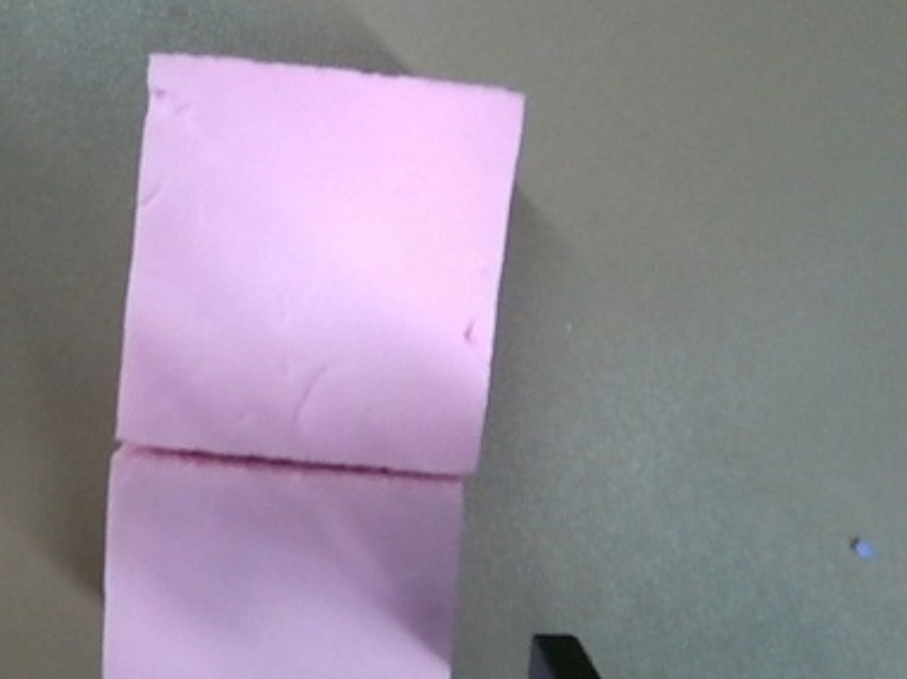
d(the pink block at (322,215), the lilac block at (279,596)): 6.4 centimeters
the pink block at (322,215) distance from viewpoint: 14.8 centimeters
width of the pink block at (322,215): 5.8 centimeters
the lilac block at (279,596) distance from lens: 15.5 centimeters
